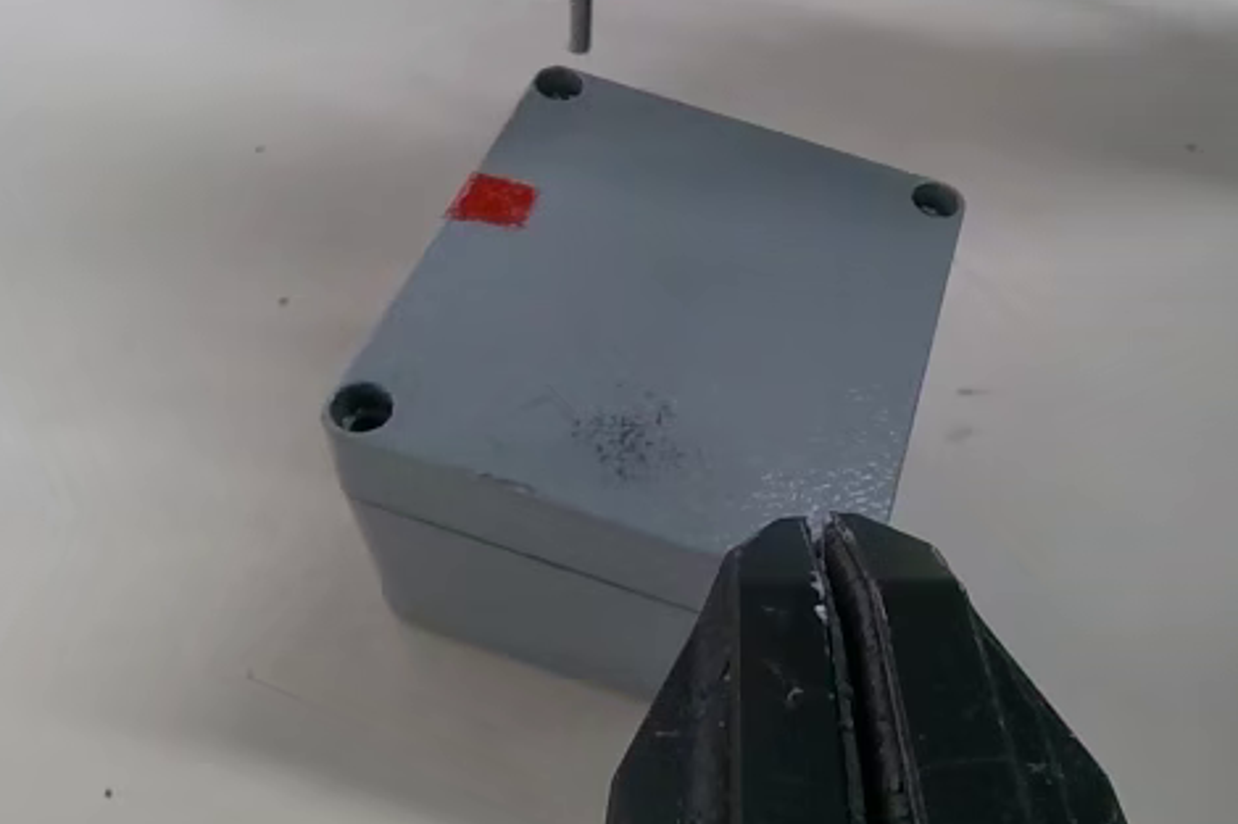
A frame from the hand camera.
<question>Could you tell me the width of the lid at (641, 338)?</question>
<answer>Roughly 6.6 cm.</answer>
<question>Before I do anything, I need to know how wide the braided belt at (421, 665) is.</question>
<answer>Not in the image.</answer>
